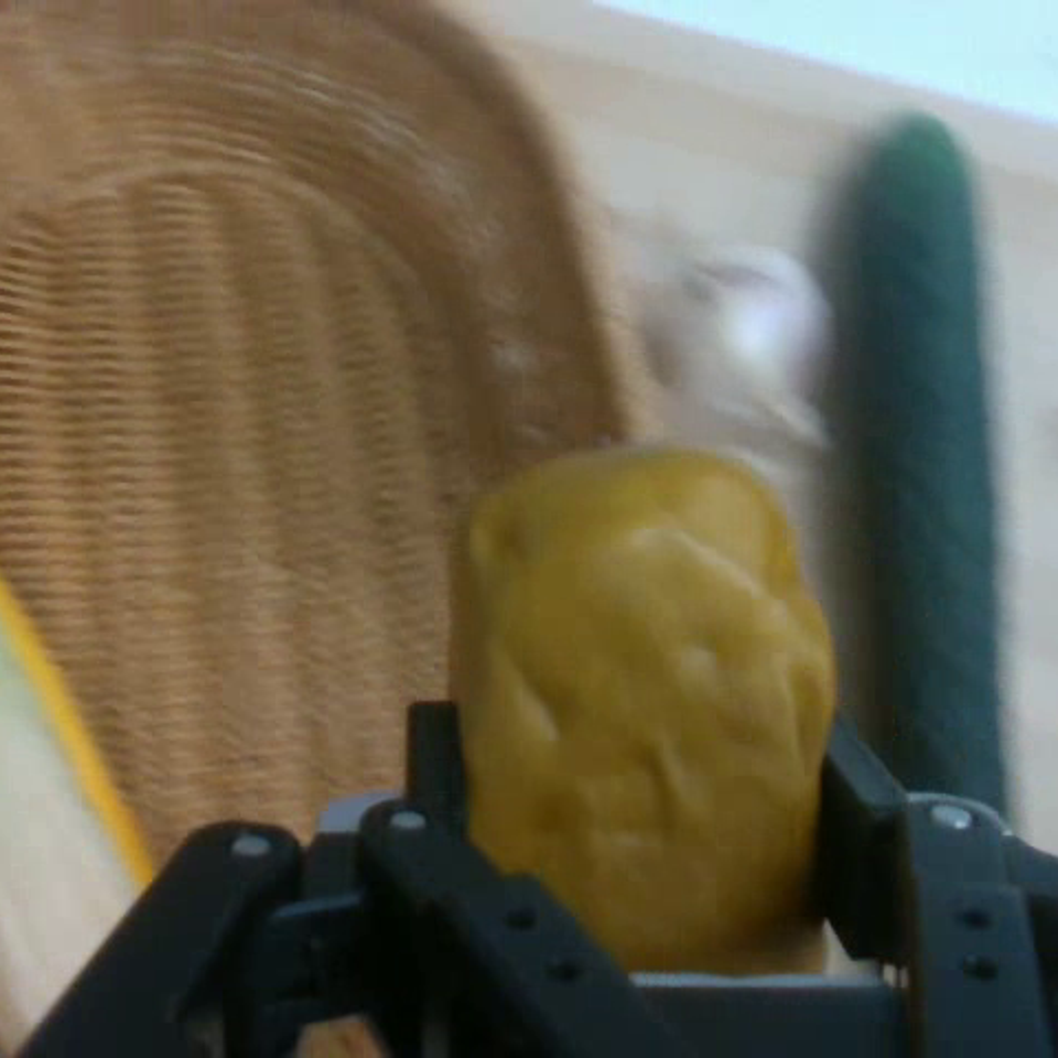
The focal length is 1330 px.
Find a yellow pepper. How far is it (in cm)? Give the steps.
Location: (649, 682)
Endpoints: (457, 699), (831, 717)
Apparent size = √((831 − 457)² + (717 − 699)²) = 374 px
True size ≈ 4.4 cm
Depth = focal length × true size ÷ apparent size = 1330 × 4.4 ÷ 374 = 15.6 cm
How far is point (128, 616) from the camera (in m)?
0.40
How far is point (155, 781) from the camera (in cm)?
38.3
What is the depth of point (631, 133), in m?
0.42
